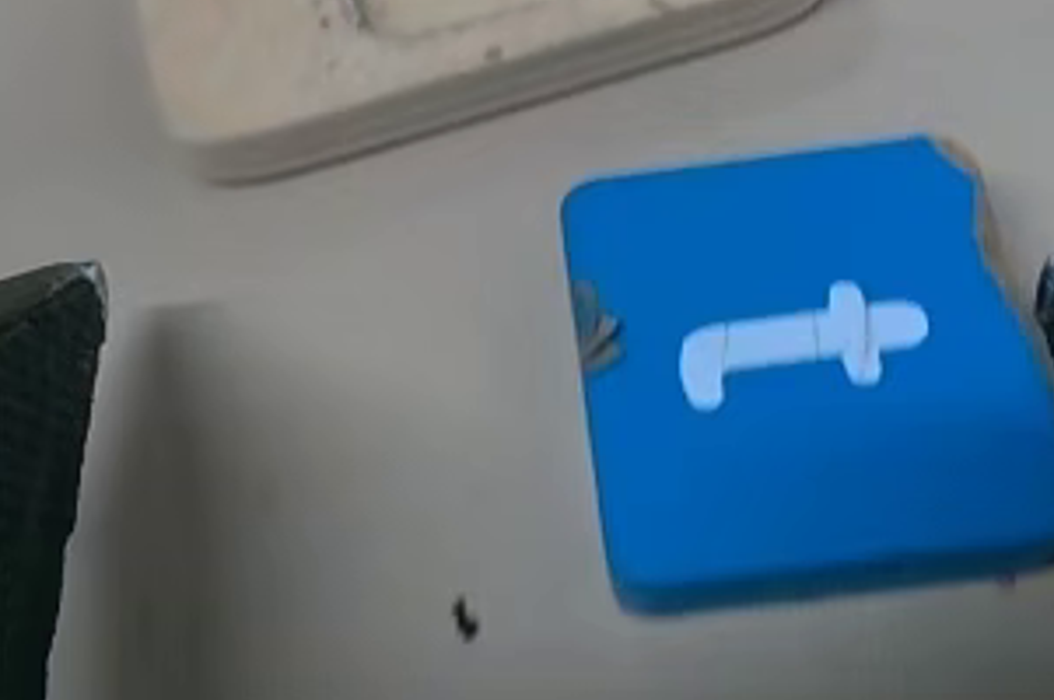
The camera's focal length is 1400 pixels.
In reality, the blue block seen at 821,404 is 3.1 centimeters wide.
